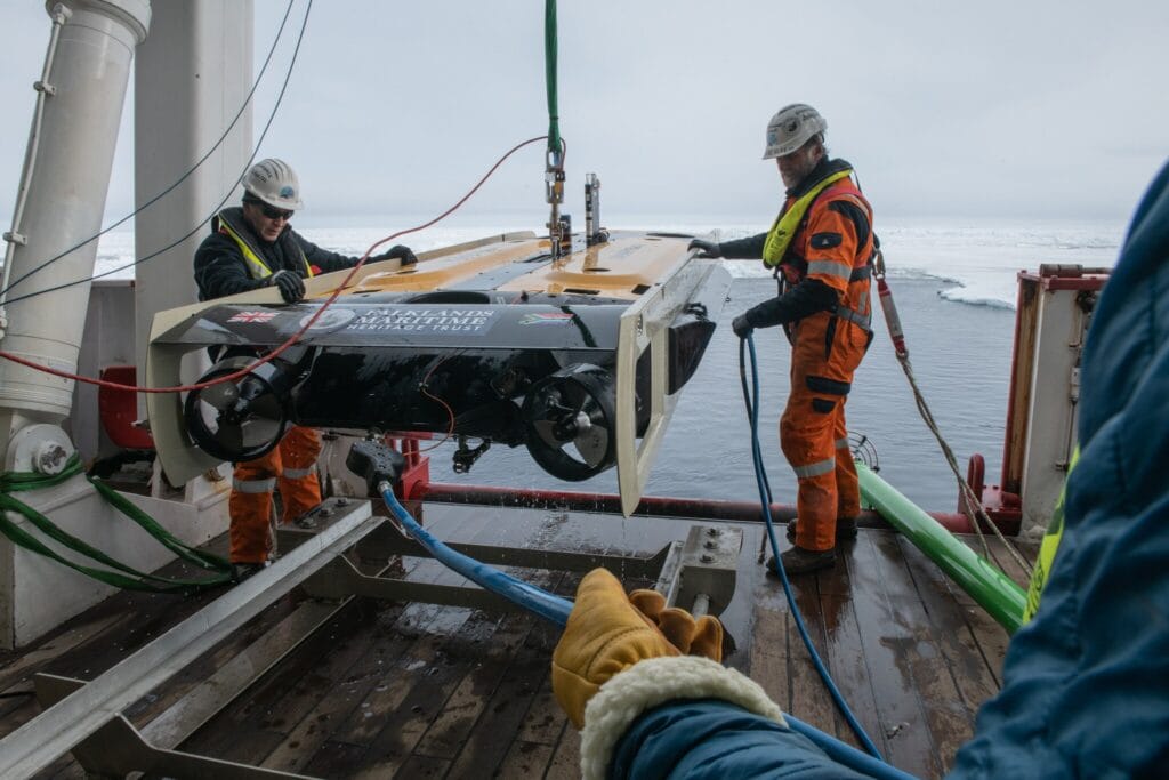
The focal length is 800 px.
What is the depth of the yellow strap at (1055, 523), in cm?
65.0
